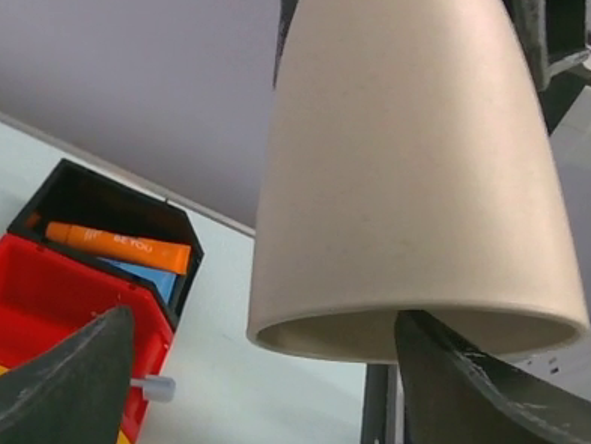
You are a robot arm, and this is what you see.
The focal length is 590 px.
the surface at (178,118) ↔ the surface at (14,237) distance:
304 mm
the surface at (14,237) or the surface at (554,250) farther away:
the surface at (14,237)
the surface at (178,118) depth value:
760 mm
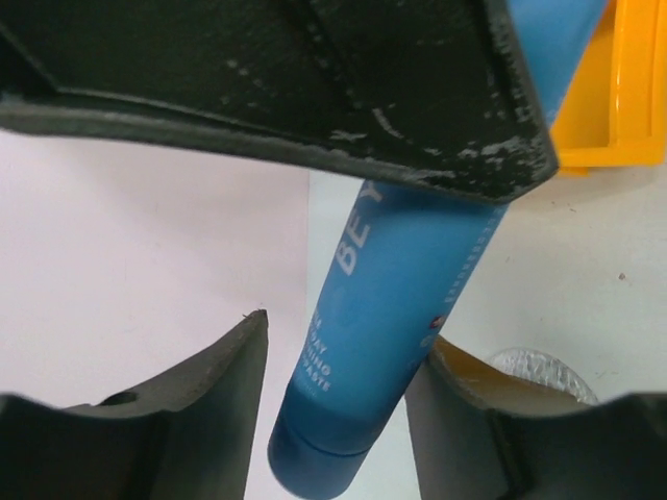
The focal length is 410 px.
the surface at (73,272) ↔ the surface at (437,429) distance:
520 mm
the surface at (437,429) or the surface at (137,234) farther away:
the surface at (137,234)
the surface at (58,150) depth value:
468 mm
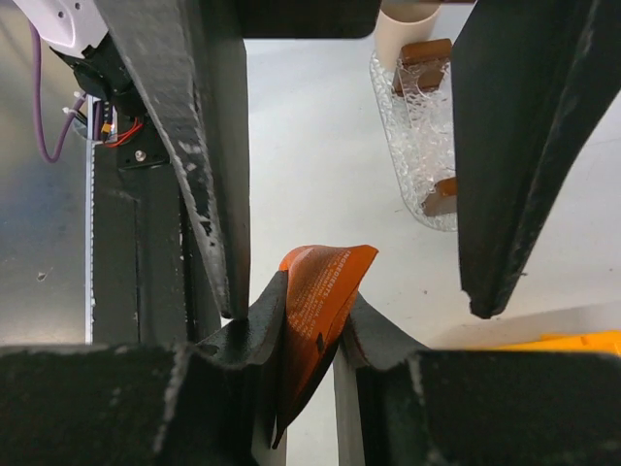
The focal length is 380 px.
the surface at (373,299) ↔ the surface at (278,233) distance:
142 mm
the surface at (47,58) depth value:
576 mm
